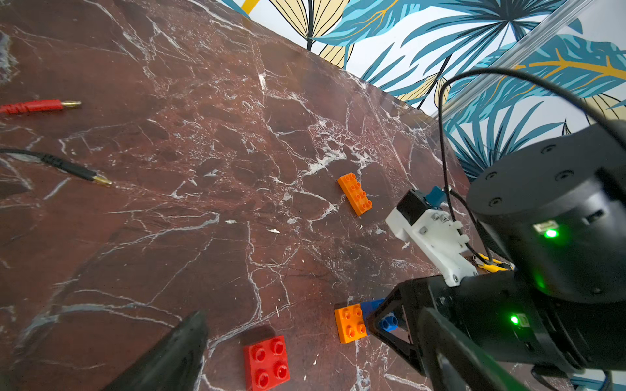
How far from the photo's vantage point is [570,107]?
526 millimetres

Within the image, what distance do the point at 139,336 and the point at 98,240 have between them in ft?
0.255

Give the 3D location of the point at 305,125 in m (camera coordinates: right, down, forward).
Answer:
(-0.010, -0.111, 0.374)

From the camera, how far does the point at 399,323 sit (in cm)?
25.5

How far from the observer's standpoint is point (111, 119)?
8.60 inches

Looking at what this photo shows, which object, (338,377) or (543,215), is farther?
(338,377)

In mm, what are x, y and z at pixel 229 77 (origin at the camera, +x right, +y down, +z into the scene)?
(-125, -166, 330)

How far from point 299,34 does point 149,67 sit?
0.337 metres

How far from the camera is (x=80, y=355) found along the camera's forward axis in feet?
0.475

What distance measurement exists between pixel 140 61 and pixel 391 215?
34.3 centimetres

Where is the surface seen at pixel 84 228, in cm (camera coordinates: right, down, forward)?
(-18.0, 2.5, 17.3)

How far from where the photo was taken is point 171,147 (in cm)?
23.8

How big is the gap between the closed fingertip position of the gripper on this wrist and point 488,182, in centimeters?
13.3

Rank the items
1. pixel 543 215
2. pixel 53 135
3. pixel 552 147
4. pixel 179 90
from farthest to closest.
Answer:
pixel 179 90, pixel 53 135, pixel 552 147, pixel 543 215

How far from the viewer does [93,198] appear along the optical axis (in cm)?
18.4

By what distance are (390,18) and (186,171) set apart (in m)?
0.540

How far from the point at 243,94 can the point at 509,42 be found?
0.748 metres

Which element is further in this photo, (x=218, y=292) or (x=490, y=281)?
(x=218, y=292)

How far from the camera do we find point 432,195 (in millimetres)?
221

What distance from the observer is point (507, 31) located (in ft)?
1.880

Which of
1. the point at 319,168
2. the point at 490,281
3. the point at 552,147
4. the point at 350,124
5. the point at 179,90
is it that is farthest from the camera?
the point at 350,124

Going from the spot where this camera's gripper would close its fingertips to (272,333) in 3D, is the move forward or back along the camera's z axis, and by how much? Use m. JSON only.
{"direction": "forward", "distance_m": 0.115}

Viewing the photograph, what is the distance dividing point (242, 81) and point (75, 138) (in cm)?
21.4

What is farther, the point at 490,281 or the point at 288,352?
the point at 288,352

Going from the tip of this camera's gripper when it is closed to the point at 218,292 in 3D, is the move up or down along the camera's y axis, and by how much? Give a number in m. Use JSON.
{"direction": "down", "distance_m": 0.034}

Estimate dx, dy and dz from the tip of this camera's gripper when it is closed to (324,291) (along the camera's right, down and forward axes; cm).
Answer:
(1.5, 5.6, 16.2)

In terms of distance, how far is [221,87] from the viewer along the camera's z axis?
313mm
